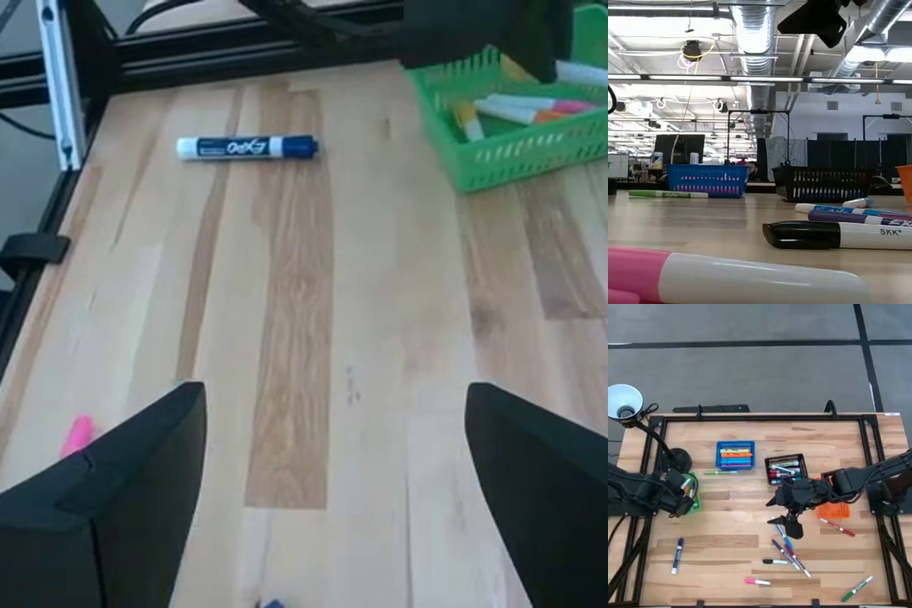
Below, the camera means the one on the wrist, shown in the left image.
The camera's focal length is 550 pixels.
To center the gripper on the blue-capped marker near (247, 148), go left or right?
Left.
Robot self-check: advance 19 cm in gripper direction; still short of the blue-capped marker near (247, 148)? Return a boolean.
True
